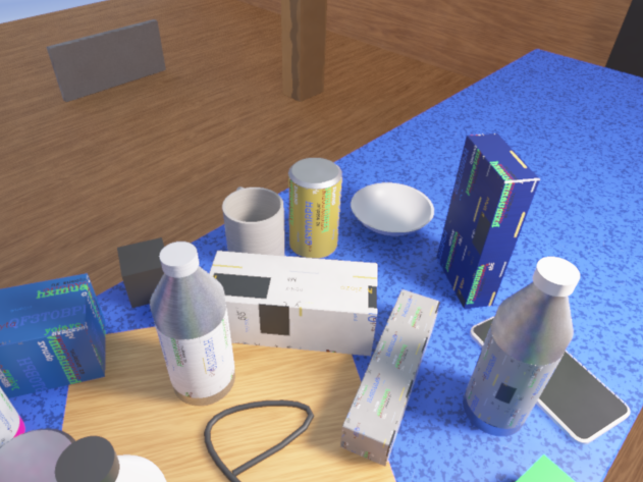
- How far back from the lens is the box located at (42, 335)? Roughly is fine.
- 47 centimeters
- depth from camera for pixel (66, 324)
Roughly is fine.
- 48 centimeters
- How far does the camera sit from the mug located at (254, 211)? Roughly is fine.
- 67 centimeters
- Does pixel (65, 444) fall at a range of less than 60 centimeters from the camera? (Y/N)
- Y
